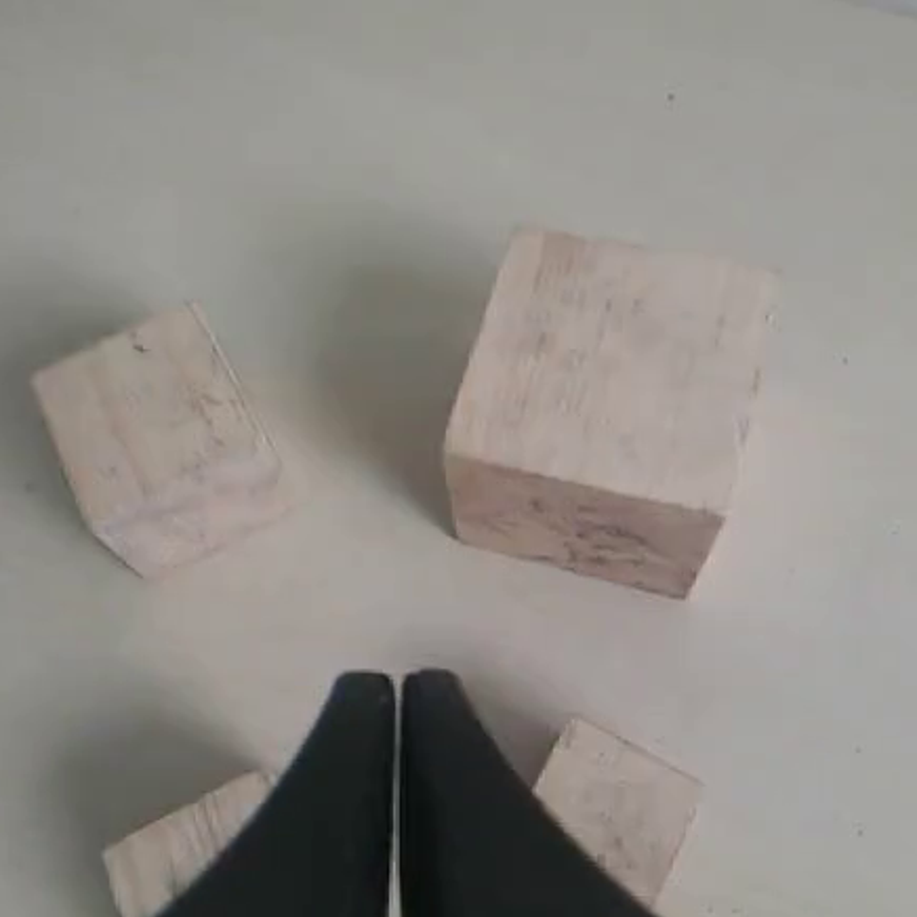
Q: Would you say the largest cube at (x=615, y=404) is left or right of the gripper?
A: Right
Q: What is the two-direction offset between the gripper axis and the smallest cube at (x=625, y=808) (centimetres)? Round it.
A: Right by 6cm; down by 11cm
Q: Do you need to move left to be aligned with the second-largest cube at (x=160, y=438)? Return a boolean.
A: True
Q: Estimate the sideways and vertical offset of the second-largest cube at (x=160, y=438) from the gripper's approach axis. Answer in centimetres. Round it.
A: Left by 7cm; down by 3cm
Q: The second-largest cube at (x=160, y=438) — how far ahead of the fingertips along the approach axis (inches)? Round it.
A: Roughly 7in
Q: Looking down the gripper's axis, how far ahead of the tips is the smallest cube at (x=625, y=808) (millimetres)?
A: Roughly 124mm
